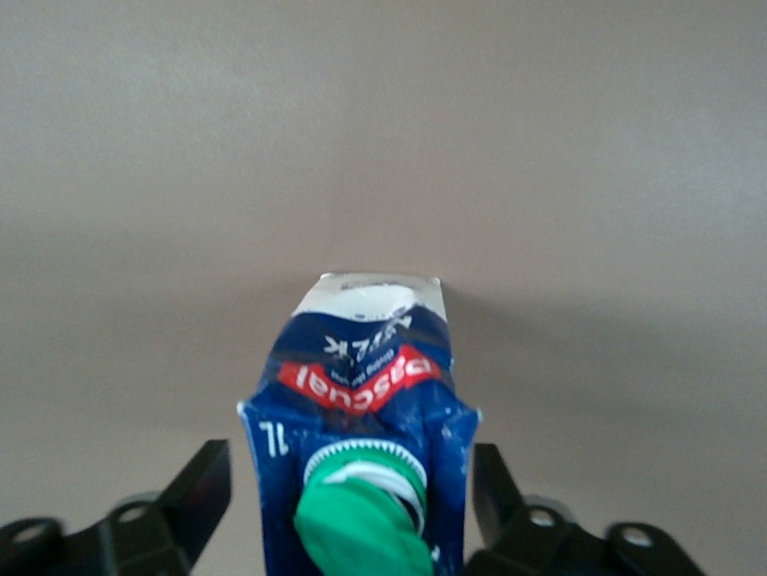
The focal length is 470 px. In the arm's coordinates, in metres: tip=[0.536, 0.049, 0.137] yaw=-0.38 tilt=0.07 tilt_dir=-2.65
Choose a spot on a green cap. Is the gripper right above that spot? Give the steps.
Green cap: at (355, 527)
Spot straight below the gripper: (377, 345)
Gap right in the picture ≈ 0.007 m (as if seen from straight overhead; perspective puts the point's pixel left of the landing spot)
Gap up in the picture ≈ 0.019 m (as if seen from straight overhead; perspective puts the point's pixel below the landing spot)
Picture right, in the arm's axes = (cos(yaw), sin(yaw)) = (cos(-0.38), sin(-0.38)) = (0.929, -0.371)
Picture up, in the arm's axes = (-sin(yaw), cos(yaw)) = (0.371, 0.929)
Move = gap right · picture right + gap up · picture up = 0.007 · (0.929, -0.371) + 0.019 · (0.371, 0.929) = (0.014, 0.015) m
Goal = tip + move = (0.536, 0.049) + (0.014, 0.015) = (0.550, 0.064) m
Distance to move = √(0.014² + 0.015²) = 0.021 m
Lined up (within 0.02 m)? 0.021 ≥ 0.02, so no
